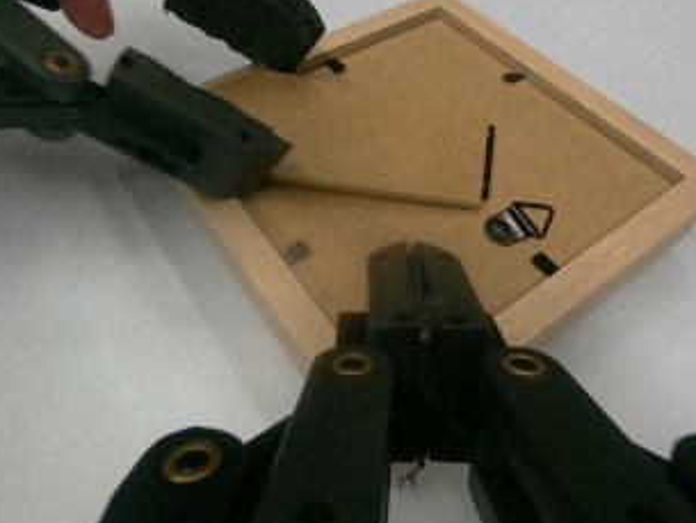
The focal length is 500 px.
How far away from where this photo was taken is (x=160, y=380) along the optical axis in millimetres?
133

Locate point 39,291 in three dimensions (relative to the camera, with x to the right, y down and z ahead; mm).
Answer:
(-92, 9, 149)

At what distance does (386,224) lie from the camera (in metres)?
0.11

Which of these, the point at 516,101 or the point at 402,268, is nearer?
the point at 402,268

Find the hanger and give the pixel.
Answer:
(521, 220)

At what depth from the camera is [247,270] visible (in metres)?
0.11

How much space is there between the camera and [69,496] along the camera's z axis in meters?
0.12

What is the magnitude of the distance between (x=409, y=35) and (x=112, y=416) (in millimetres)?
152

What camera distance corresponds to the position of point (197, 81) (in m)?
0.20

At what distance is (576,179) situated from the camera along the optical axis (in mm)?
135

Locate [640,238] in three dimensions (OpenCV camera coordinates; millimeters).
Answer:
(69, -5, 116)

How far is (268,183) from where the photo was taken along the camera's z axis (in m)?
0.12

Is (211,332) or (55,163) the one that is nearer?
(211,332)

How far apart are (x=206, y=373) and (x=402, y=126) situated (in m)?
0.08

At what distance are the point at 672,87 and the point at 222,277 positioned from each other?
19.3 cm

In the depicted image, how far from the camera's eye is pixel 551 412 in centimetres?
5.8

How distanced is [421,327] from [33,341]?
0.399ft

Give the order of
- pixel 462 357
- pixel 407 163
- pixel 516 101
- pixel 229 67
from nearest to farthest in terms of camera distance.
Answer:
pixel 462 357 → pixel 407 163 → pixel 516 101 → pixel 229 67
